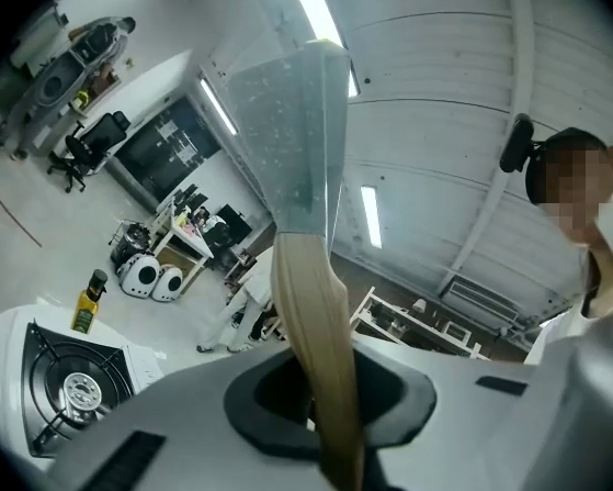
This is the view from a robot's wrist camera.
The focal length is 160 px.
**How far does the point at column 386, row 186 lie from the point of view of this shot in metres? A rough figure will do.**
2.0 metres.

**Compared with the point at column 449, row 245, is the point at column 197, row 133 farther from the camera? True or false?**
True.

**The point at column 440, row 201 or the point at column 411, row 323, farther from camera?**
The point at column 411, row 323.

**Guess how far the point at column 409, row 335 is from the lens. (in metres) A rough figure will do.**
2.2 metres.

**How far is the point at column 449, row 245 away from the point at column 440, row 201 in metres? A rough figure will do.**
0.8 metres.

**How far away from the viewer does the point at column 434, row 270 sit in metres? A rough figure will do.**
2.4 metres.

